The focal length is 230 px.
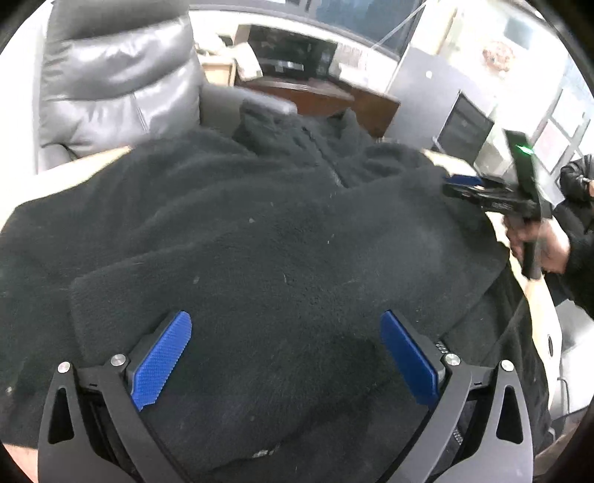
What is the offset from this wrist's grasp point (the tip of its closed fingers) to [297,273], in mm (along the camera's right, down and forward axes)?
(7, -17, 16)

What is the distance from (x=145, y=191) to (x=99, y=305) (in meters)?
0.103

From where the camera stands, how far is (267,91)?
907 mm

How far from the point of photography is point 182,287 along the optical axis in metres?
0.125

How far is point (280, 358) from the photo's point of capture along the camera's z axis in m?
0.114

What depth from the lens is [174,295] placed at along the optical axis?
12.1cm

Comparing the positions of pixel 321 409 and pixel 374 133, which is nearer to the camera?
pixel 321 409

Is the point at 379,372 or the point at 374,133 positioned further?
the point at 374,133

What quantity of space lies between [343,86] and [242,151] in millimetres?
1381

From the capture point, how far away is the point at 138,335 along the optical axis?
10.2 cm

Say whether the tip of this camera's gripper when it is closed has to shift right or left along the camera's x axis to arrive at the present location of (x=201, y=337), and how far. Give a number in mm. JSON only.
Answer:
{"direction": "left", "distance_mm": 47}

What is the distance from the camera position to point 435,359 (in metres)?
0.066

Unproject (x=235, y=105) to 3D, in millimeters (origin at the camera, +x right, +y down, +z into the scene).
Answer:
(-162, -446, 616)

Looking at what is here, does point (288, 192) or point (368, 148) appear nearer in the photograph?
point (288, 192)

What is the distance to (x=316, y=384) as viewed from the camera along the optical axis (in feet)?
0.355

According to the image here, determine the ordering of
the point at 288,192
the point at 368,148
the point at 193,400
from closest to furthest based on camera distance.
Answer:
1. the point at 193,400
2. the point at 288,192
3. the point at 368,148

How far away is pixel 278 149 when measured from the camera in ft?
0.742

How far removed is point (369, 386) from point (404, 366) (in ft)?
0.130

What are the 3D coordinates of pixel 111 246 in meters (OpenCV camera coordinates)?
(-0.125, 0.000, 0.129)

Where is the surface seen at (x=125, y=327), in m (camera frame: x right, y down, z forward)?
(-0.093, 0.047, 0.102)

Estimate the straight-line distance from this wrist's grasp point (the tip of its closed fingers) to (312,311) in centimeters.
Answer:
1.7

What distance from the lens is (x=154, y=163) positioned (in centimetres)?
18.2

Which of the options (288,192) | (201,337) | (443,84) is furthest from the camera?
(443,84)

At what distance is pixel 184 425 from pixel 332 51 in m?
1.460

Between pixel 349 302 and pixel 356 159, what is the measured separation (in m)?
0.193

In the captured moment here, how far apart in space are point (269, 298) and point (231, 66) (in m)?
1.078

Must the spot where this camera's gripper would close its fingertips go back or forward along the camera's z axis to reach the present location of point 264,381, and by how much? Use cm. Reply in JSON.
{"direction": "back", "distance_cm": 2.5}
